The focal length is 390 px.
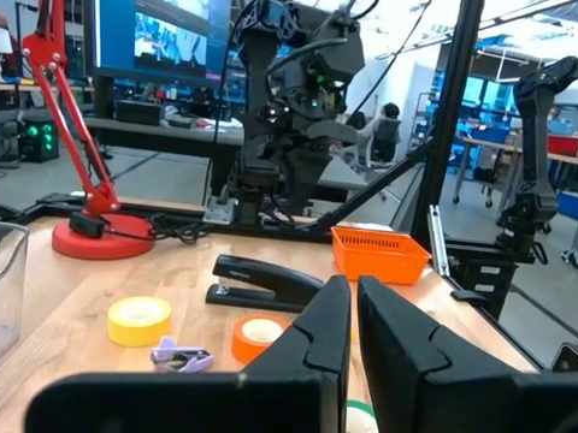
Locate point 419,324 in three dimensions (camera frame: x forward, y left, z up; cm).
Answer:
(7.3, -2.5, -2.1)

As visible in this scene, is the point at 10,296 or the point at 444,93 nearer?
the point at 10,296

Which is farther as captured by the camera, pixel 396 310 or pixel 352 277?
pixel 352 277

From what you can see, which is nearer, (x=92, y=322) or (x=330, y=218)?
(x=92, y=322)

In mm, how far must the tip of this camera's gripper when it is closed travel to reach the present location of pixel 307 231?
689

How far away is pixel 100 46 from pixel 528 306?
9.307ft

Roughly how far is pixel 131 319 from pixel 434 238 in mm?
572

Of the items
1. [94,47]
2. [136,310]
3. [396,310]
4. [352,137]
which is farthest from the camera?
[94,47]

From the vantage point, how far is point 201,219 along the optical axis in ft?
2.58

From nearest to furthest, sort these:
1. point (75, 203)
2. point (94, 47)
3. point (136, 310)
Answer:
point (136, 310)
point (75, 203)
point (94, 47)

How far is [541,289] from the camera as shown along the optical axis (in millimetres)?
2841

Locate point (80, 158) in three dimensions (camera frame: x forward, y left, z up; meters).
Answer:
(0.616, 0.318, 0.089)

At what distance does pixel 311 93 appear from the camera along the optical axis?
0.51 meters

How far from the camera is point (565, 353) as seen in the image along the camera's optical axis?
41.2 cm

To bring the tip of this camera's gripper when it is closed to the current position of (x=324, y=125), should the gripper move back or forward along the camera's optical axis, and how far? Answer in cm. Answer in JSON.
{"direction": "forward", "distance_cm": 37.1}

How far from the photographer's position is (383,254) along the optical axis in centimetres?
62.2

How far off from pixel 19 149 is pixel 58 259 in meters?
4.78

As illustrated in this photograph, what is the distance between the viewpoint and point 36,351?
38.1 cm

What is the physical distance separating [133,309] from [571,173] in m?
4.86

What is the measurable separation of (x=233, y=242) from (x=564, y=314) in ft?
8.72

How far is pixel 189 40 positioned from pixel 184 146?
0.45m

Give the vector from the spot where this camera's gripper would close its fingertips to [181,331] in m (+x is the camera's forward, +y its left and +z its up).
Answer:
(0.334, 0.137, -0.109)

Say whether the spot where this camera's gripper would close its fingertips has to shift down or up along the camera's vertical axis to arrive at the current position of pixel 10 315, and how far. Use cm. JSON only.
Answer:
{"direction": "down", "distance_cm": 7.2}

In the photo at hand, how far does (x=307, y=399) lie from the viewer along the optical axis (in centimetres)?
3.5

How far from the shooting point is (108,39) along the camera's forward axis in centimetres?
98.9

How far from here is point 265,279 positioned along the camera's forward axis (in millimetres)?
507

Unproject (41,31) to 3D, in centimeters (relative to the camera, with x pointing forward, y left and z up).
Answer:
(56.9, 34.5, 25.9)
